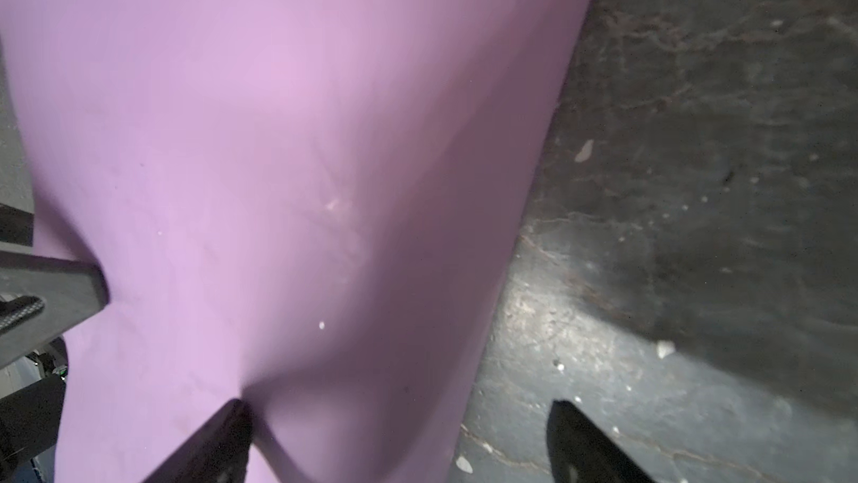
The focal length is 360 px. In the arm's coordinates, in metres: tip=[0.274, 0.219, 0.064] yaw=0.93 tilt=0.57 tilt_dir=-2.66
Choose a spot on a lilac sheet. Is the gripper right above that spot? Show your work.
Lilac sheet: at (160, 8)
Spot straight below the gripper: (468, 317)
Offset right in the picture ≈ -0.035 m
Offset up in the picture ≈ 0.091 m
Picture right, in the arm's axes = (cos(yaw), sin(yaw)) = (cos(0.93), sin(0.93)) = (0.598, 0.802)
Picture up, in the arm's axes = (-sin(yaw), cos(yaw)) = (-0.802, 0.598)
Move = offset right * picture right + offset up * picture up = -0.035 * (0.598, 0.802) + 0.091 * (-0.802, 0.598) = (-0.094, 0.026) m
Target = tip + move = (0.274, 0.219) + (-0.094, 0.026) = (0.180, 0.245) m
Distance to move = sqrt((-0.094)^2 + 0.026^2) = 0.098 m
Lined up (within 0.02 m)? 0.098 >= 0.02, so no
